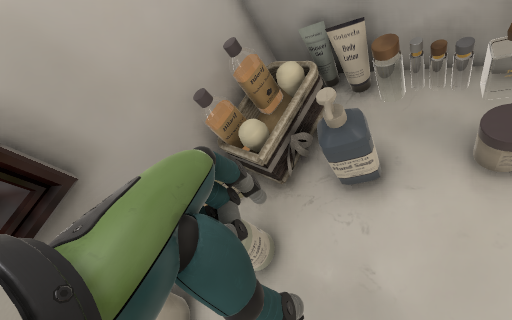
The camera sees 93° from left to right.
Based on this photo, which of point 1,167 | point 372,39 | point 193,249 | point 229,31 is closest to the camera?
point 193,249

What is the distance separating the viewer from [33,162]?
0.28 metres

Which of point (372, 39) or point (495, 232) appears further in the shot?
point (372, 39)

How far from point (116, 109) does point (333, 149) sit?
326mm

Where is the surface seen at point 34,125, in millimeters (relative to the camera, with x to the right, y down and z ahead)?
(-278, -43, 304)

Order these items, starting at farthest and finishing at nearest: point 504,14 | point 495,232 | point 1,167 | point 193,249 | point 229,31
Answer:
1. point 229,31
2. point 504,14
3. point 495,232
4. point 1,167
5. point 193,249

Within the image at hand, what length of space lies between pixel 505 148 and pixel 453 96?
156 mm

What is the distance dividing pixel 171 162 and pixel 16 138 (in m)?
0.31

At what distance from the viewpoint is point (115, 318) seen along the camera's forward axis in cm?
6.3

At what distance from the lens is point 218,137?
19.51 inches

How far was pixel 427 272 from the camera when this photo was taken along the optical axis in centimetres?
30.5

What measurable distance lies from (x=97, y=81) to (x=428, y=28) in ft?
1.68

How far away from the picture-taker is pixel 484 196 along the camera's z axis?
313 mm

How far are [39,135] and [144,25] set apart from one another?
0.22 meters

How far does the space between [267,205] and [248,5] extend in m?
0.42

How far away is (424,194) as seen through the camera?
13.71 inches

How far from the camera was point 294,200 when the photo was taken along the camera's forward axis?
17.79 inches

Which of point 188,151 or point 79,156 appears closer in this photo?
point 188,151

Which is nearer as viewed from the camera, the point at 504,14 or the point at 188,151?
the point at 188,151

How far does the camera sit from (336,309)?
1.098ft

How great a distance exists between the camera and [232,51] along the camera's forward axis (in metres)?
0.42

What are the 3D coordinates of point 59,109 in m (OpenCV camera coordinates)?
(-0.259, -0.067, 0.320)

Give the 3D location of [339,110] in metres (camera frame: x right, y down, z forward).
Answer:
(0.104, -0.062, 0.302)
